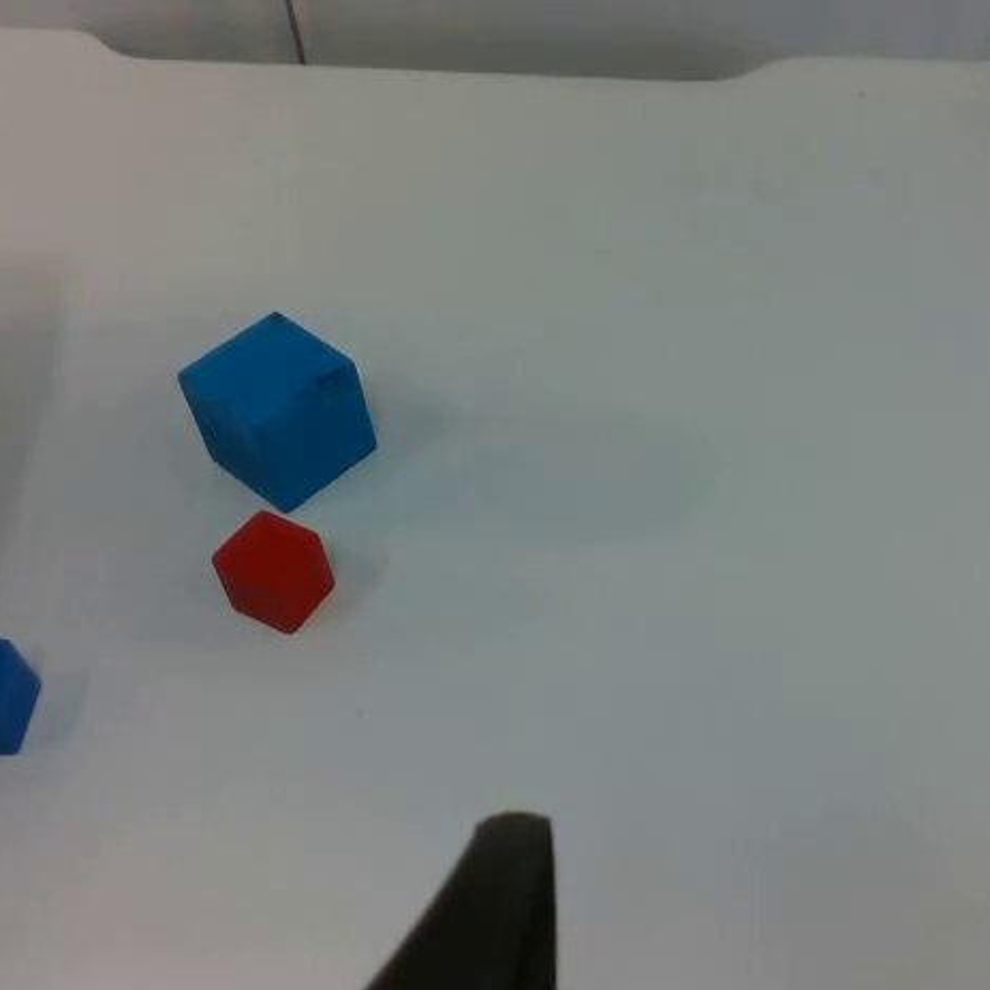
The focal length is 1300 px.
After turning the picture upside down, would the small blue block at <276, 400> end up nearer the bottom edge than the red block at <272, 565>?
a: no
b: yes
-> b
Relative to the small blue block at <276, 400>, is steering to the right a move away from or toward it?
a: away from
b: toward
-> a
